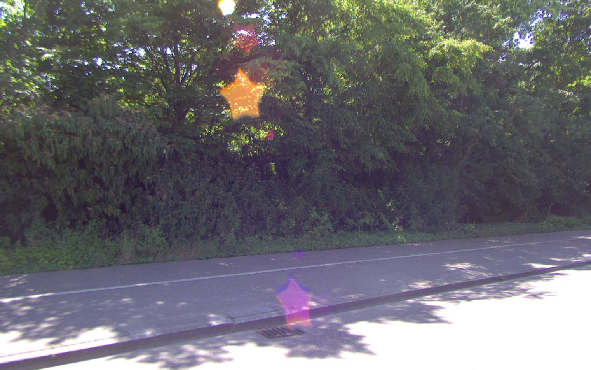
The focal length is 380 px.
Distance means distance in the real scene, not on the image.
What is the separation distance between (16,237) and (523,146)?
21.5 meters

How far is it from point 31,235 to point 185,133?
4.75 meters

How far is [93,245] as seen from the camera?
8323 millimetres

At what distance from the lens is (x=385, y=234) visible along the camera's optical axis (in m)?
12.7

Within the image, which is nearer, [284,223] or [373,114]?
[284,223]

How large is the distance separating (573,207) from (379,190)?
15.6 metres

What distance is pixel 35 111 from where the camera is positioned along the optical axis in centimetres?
740

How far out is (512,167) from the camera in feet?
58.9

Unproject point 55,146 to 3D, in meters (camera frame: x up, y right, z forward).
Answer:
(0.74, -4.86, 7.60)

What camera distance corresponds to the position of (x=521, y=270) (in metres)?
8.65

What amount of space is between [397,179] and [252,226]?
6401 millimetres

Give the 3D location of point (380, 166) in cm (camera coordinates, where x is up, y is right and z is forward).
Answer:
(73, 345, 1577)

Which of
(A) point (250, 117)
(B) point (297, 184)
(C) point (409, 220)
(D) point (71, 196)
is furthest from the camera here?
(C) point (409, 220)

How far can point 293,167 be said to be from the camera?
1263 cm

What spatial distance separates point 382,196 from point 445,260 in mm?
4947

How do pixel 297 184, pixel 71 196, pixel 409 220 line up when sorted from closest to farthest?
pixel 71 196
pixel 297 184
pixel 409 220

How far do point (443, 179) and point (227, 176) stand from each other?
857cm

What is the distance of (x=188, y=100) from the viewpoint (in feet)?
36.2

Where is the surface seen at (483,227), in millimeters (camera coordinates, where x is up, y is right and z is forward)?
(-1618, 7456, 15433)

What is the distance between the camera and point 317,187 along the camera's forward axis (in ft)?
40.6

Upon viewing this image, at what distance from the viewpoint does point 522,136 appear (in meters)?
20.8

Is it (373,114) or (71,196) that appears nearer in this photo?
(71,196)

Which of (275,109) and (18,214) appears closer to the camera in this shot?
(18,214)
